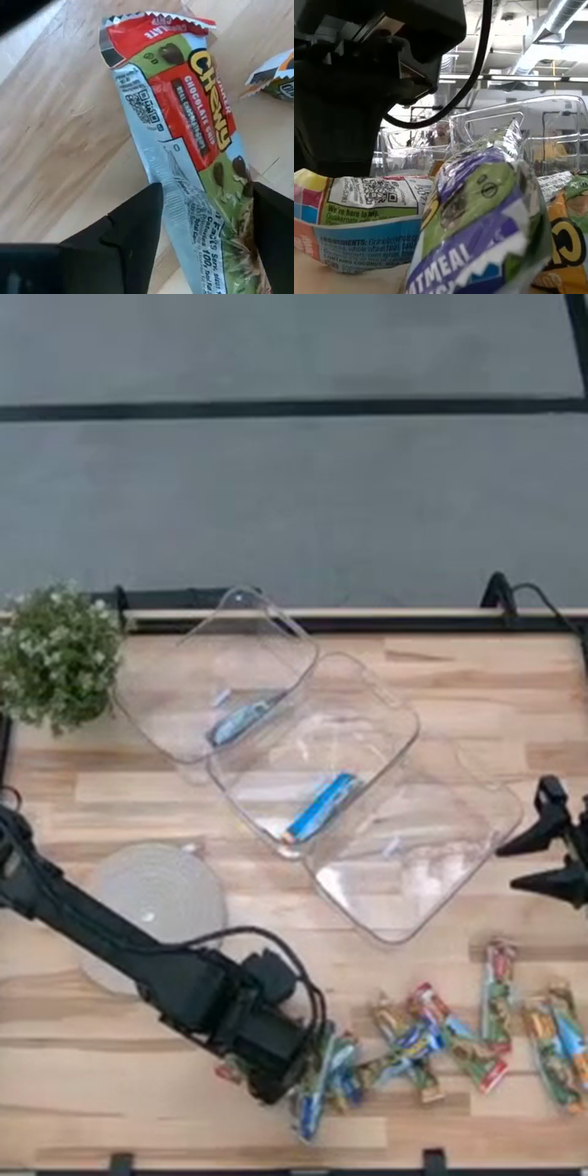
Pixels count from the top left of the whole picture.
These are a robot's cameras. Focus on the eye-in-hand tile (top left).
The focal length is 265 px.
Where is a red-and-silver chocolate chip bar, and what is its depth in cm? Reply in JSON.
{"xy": [185, 139], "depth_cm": 8.4}
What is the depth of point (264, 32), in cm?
9.4
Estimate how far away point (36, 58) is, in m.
0.086
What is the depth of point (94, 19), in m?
0.086
